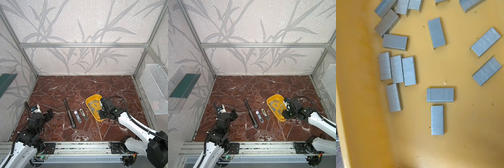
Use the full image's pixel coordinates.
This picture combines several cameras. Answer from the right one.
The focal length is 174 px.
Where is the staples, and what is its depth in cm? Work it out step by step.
Pixel: (435, 31)
Endpoints: (433, 19), (439, 46)
Span in the image = sqrt((439 - 433)^2 + (46 - 19)^2) = 28 px
Physical span ≈ 2.7 cm
Distance from the camera = focal length * physical span / span in the image = 174 * 2.7 / 28 = 16.8 cm
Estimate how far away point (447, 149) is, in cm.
17.4
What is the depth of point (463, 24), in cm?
17.4
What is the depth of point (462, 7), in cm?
17.5
